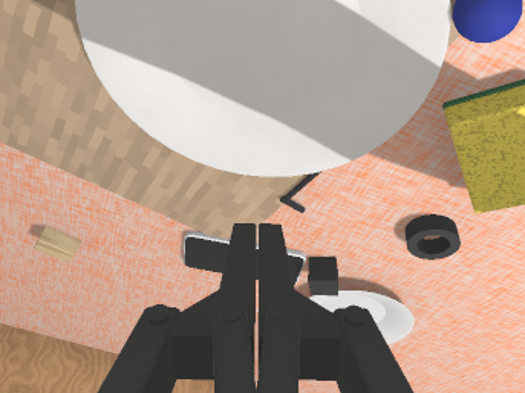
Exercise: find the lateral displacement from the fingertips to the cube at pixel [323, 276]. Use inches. 2.9 to the right
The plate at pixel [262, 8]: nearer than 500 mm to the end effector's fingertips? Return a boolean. true
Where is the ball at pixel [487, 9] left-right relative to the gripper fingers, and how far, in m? 0.137 to the right
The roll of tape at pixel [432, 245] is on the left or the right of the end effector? right
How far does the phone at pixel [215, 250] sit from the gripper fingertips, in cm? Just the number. 40.9
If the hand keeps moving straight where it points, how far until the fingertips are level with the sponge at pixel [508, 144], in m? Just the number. 0.204
